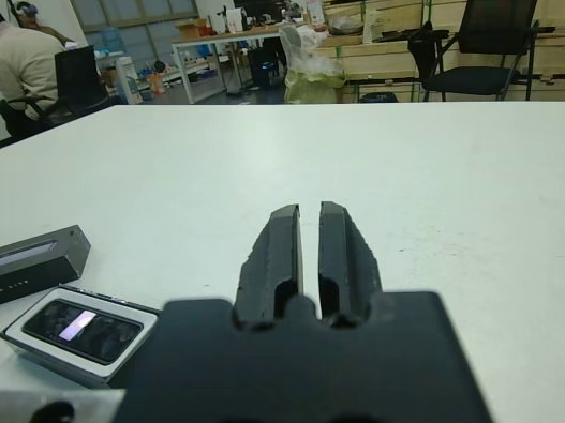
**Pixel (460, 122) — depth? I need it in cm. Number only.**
44.5

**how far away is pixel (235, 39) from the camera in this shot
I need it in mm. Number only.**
3139

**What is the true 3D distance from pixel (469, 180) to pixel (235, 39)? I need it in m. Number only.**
3.310

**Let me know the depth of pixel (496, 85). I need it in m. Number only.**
1.586

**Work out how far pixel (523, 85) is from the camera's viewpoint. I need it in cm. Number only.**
184.0

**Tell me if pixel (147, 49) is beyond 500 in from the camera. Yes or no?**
No.

